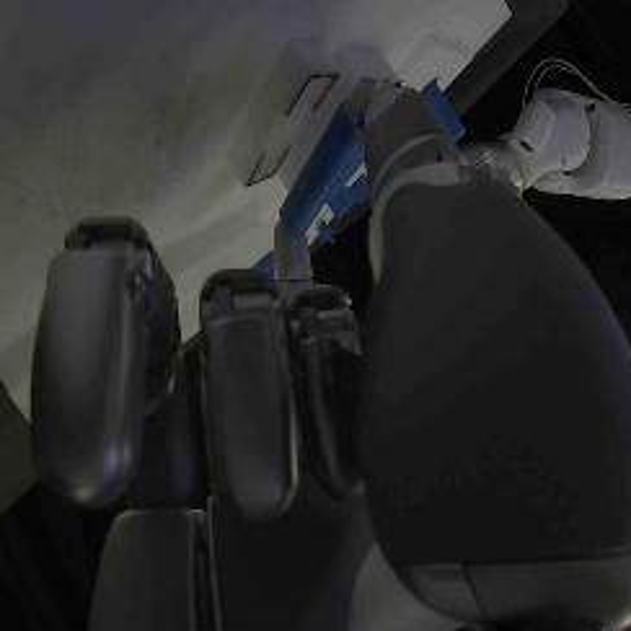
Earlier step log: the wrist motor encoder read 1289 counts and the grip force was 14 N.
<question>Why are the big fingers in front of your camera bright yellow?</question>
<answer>They aren't yellow; they're dark grey or black.</answer>
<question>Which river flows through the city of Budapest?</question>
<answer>The Danube flows through Budapest.</answer>
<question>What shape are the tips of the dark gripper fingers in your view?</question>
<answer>They are elongated with rounded ends.</answer>
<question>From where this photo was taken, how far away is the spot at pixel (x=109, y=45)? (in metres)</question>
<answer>About 0.061 m.</answer>
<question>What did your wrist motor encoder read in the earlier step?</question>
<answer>1289 counts</answer>
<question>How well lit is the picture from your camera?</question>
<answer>It is quite dim, with much of the lower part in deep shadow.</answer>
